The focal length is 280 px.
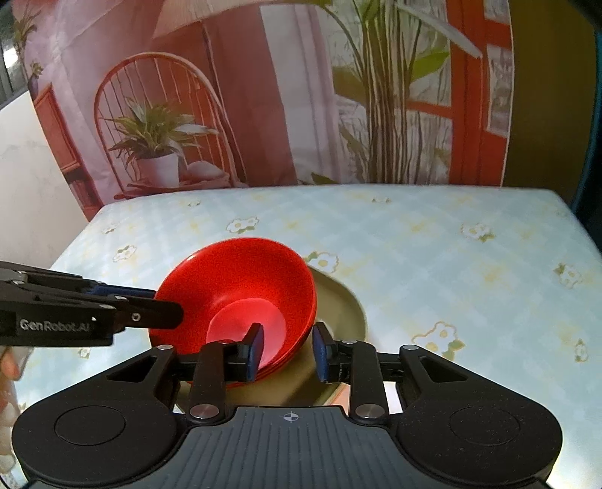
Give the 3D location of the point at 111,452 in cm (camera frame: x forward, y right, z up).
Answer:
(3.8, -3.5, -3.6)

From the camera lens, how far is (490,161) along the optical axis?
0.37m

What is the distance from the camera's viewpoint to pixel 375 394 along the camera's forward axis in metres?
0.06

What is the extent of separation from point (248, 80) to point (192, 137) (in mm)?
182

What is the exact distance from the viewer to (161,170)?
614 millimetres

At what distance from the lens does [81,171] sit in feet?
2.35

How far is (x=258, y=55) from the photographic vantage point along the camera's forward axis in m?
0.38

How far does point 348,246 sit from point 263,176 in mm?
310

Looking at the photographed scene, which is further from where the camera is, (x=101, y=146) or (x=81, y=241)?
(x=101, y=146)

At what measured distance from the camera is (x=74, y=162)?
2.269 ft

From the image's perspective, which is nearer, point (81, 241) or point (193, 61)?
point (193, 61)

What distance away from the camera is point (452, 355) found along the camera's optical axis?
0.659 ft

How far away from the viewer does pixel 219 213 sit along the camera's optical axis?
431 millimetres

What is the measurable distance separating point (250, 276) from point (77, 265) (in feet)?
1.37

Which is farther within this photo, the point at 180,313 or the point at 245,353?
the point at 180,313

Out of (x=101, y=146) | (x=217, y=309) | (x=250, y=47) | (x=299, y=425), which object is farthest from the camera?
(x=101, y=146)

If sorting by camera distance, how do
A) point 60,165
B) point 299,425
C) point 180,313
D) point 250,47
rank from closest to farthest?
point 299,425
point 180,313
point 250,47
point 60,165

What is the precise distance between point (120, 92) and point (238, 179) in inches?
14.36

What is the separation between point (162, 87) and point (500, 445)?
650 mm

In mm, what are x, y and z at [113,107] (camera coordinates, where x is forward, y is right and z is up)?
(515, -425, 381)

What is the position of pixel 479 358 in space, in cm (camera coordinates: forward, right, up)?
(19.1, 15.9, -7.8)

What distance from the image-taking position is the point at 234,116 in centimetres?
47.6

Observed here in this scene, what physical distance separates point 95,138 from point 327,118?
2.097 feet
